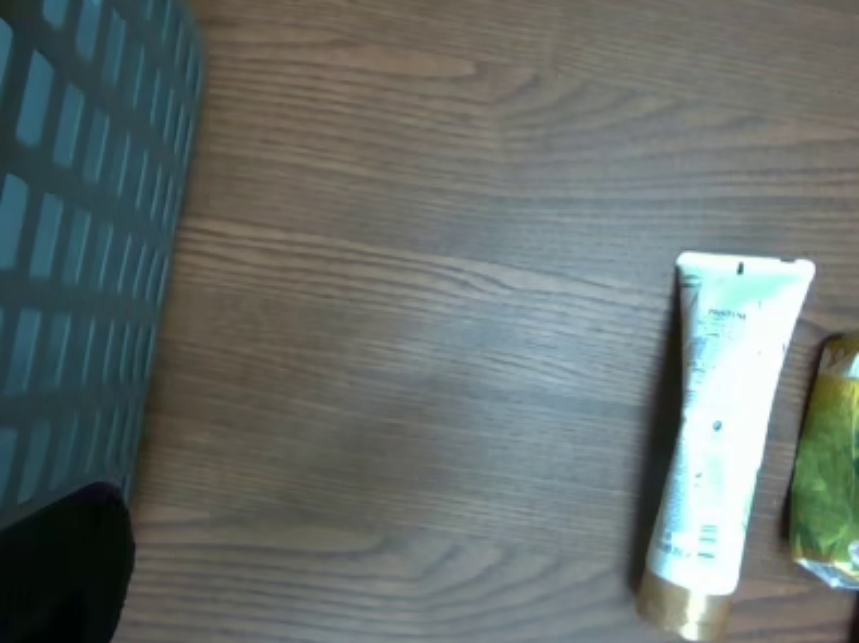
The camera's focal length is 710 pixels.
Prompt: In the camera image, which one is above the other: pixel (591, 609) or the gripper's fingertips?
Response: the gripper's fingertips

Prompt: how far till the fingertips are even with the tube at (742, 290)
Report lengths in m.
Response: roughly 0.282 meters

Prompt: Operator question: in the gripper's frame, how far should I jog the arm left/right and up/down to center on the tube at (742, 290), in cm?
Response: right by 14.0 centimeters, then down by 11.1 centimeters

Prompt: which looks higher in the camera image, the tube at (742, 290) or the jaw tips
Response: the tube at (742, 290)

